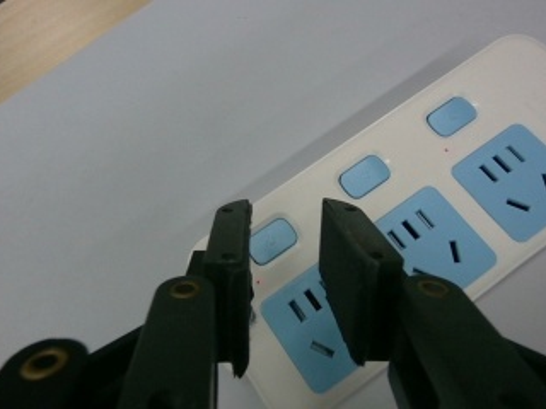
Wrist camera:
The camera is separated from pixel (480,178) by 5 inches.
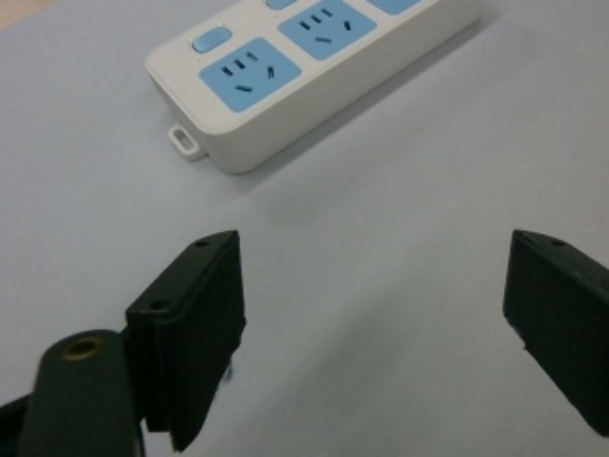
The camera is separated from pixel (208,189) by 8 inches.
